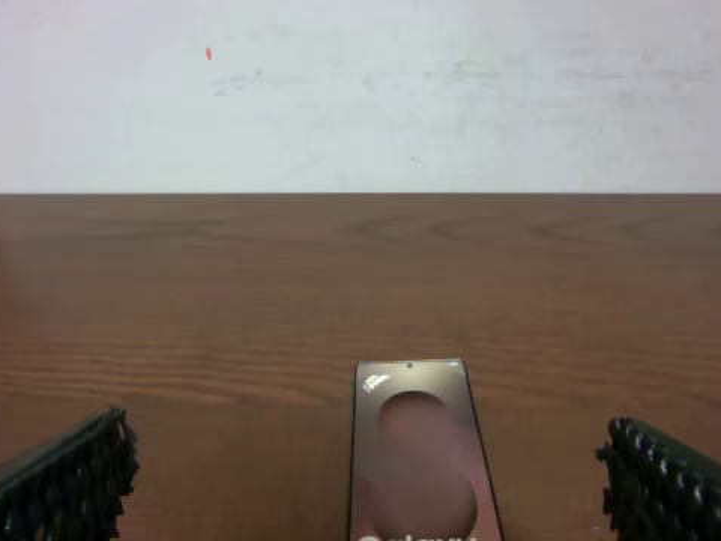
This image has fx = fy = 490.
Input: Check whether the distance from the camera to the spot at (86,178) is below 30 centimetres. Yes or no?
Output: no
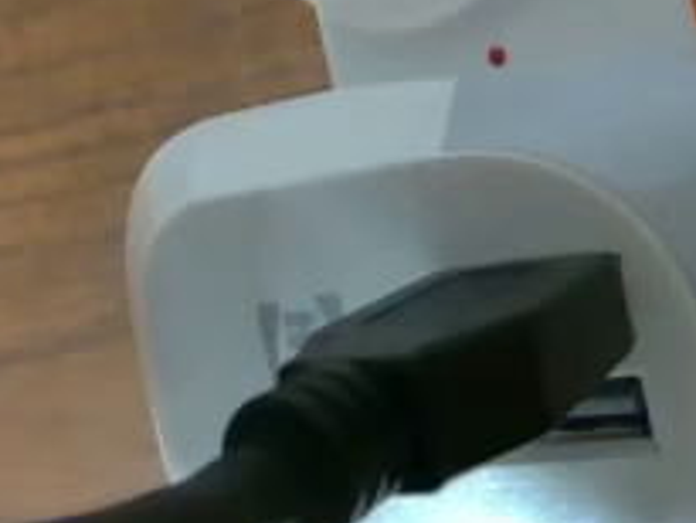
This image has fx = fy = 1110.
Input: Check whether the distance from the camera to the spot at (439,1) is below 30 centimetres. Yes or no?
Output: yes
